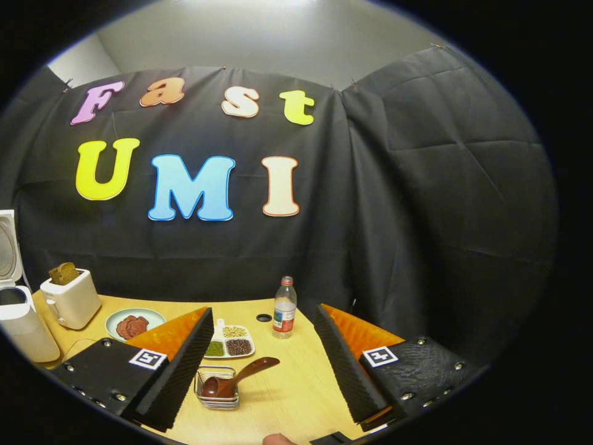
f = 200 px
the point at (299, 335) range from camera: 0.48 metres
how much farther the point at (356, 199) is than the point at (345, 342): 0.76 metres
sensor-to-point at (206, 149) distance: 0.72 metres
farther one between the point at (196, 139) and the point at (273, 115): the point at (273, 115)
camera range to the point at (344, 288): 0.81 metres
the point at (299, 335) / the point at (196, 139) distance: 0.91 metres
